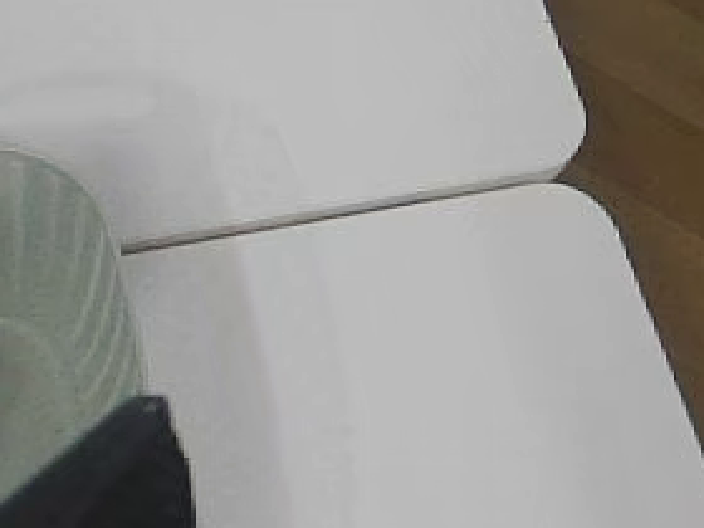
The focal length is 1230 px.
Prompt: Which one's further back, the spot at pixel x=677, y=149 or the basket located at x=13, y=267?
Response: The spot at pixel x=677, y=149, I'd say.

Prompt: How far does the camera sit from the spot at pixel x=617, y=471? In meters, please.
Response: Roughly 0.473 m.

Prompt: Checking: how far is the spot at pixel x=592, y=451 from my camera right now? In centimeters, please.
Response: It's roughly 47.5 cm from the lens.

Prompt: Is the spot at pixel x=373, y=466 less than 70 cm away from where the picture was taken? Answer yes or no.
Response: yes

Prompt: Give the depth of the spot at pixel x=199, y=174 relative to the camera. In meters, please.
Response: I'd say 0.497 m.

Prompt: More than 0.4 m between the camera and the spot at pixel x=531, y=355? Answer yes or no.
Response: yes

